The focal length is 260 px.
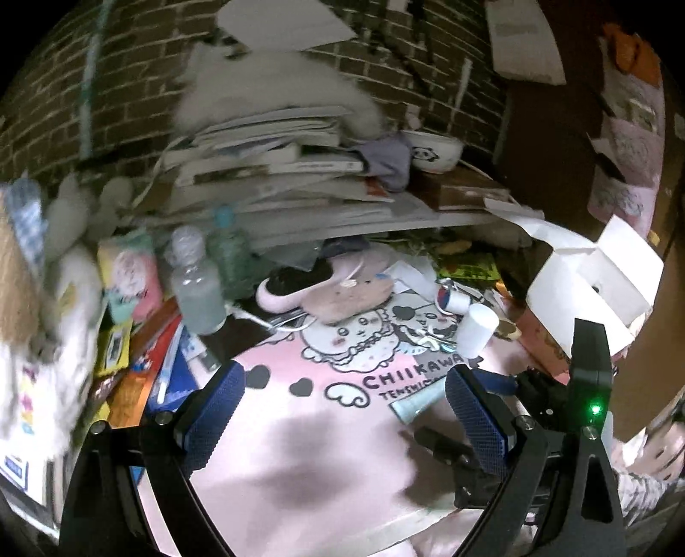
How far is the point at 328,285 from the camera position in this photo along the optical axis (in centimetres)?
30.5

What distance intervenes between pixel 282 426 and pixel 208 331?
0.402 ft

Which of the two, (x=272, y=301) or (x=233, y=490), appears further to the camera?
(x=272, y=301)

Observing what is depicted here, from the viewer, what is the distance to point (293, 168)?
1.025 feet

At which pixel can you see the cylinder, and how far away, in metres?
(478,330), 0.250 metres

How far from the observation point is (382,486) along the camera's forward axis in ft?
0.51

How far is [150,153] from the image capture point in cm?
42.0

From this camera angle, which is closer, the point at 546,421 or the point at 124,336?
the point at 546,421

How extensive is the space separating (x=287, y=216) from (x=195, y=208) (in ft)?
0.40

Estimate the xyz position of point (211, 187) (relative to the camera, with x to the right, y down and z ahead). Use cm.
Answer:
(-17.1, -13.7, 29.6)

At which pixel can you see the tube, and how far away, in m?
[417,400], 0.223 m

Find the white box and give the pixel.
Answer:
(595, 274)

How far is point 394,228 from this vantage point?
0.34m

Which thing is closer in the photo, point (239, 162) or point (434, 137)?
point (239, 162)

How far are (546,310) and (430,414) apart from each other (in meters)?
0.17

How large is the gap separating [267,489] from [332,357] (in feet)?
0.46

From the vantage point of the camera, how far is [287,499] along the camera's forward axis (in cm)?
14.0

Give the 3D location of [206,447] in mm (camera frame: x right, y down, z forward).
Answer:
(-48, 55, 72)

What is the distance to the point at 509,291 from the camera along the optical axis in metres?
0.38

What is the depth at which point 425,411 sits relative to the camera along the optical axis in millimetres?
214
